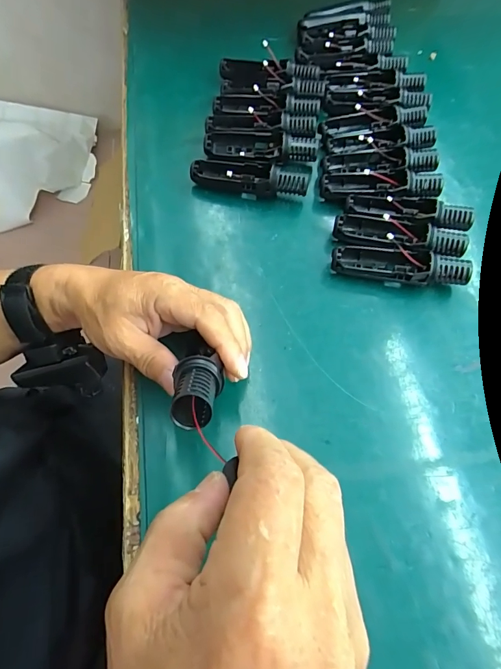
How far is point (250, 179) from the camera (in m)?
0.382
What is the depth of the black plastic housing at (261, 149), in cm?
41.7
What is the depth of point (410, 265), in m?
0.341
